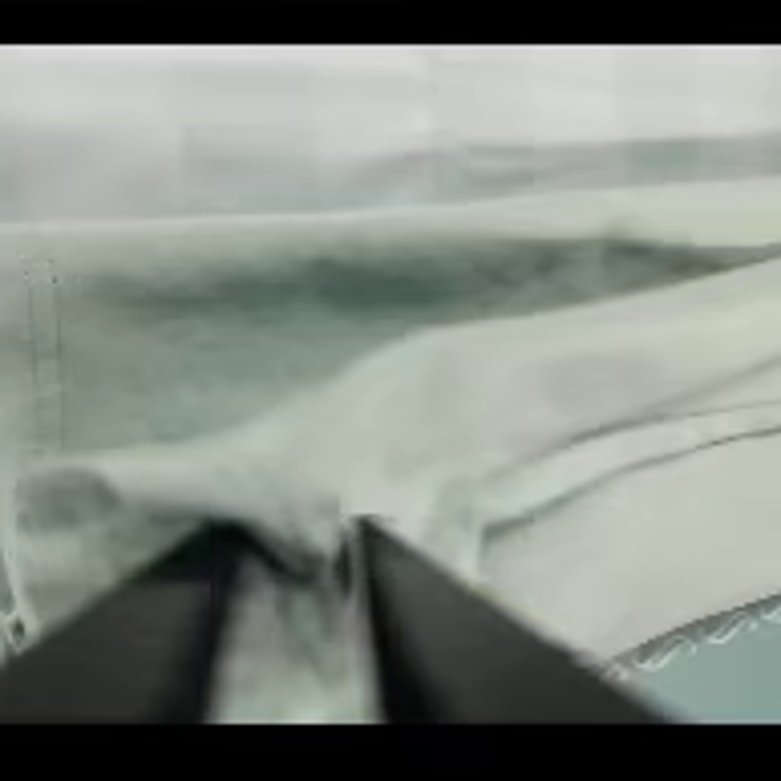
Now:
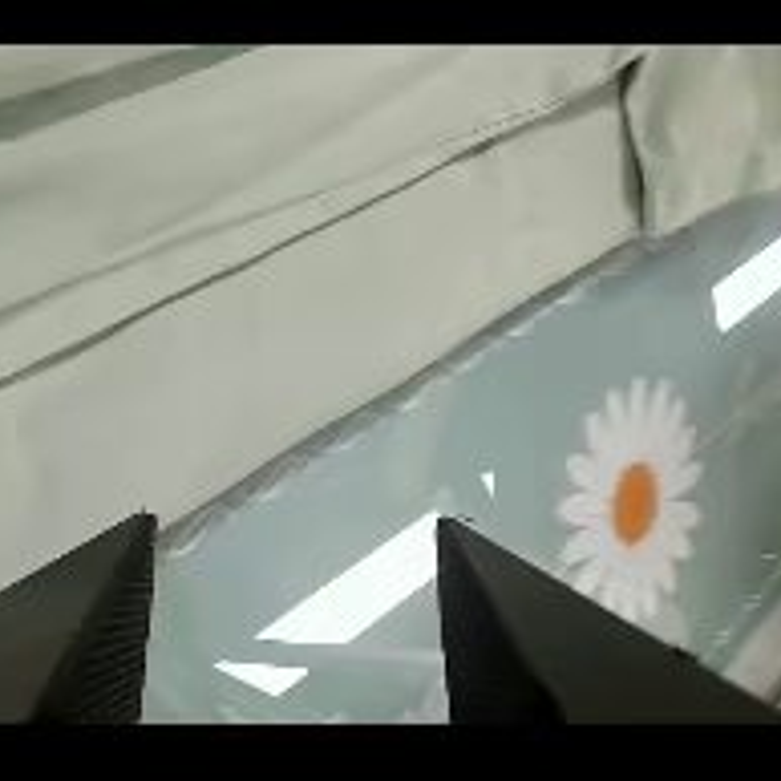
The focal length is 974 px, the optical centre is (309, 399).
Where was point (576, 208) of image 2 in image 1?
out of view
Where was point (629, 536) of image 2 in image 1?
out of view
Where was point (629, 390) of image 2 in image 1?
out of view
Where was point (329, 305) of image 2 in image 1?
[675, 519]
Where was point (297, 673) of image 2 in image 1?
out of view
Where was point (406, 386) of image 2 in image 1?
[723, 621]
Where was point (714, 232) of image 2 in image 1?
out of view
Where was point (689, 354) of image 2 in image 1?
out of view
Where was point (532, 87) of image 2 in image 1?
out of view
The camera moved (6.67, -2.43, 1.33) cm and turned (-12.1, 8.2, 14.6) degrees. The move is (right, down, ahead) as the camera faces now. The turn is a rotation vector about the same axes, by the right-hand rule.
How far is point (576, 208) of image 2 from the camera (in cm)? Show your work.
In image 1: out of view, so can't triangulate
Estimated depth ~ 41.2 cm
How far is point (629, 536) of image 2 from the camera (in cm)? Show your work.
In image 1: out of view, so can't triangulate
Estimated depth ~ 45.6 cm
